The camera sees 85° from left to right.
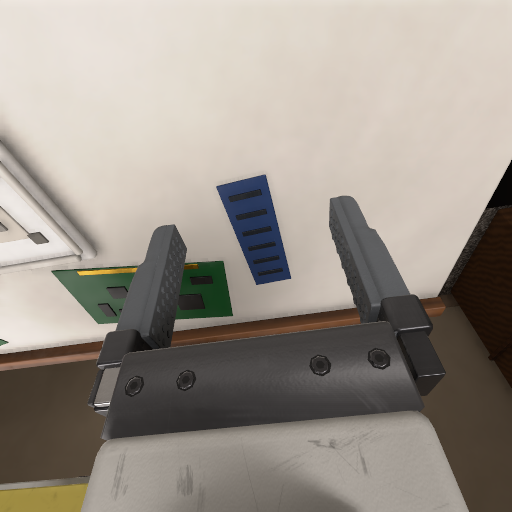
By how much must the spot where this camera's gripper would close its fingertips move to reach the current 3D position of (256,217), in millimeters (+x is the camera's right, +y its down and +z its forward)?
(2, -35, 233)

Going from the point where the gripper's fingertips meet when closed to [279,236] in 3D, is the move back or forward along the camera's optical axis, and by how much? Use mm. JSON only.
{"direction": "forward", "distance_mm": 260}

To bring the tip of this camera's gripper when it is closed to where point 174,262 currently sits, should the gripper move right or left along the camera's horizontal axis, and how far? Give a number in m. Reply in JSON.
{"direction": "left", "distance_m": 0.033}

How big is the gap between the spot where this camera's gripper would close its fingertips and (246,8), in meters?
0.195

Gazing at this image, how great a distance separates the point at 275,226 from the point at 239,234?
50 mm

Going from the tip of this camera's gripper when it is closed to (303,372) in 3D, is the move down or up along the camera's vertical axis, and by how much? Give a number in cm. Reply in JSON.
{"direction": "down", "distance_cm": 4.1}

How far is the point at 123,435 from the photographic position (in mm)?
60

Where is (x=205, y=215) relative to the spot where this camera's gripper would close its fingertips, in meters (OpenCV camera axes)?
(-0.064, -0.038, 0.231)

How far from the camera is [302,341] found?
2.67 inches

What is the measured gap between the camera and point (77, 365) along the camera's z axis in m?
2.019

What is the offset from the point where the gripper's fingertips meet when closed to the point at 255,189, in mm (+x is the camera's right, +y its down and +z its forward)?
(1, -64, 202)

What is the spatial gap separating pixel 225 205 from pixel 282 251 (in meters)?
0.116

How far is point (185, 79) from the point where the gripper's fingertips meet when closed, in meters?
0.194

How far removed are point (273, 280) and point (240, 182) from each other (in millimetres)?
193

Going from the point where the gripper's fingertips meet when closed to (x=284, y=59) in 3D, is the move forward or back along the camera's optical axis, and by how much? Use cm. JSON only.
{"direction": "forward", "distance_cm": 11.1}

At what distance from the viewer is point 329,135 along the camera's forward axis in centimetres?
29.1

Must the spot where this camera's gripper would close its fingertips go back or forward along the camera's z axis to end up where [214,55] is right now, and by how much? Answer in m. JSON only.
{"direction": "forward", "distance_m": 0.106}

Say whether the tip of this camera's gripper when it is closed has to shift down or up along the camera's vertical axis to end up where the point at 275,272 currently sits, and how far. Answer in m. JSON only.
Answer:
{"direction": "down", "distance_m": 0.041}

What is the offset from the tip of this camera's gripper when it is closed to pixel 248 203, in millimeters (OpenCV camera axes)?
(-8, -50, 216)

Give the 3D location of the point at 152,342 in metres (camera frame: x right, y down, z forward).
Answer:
(-0.034, 0.029, 0.093)
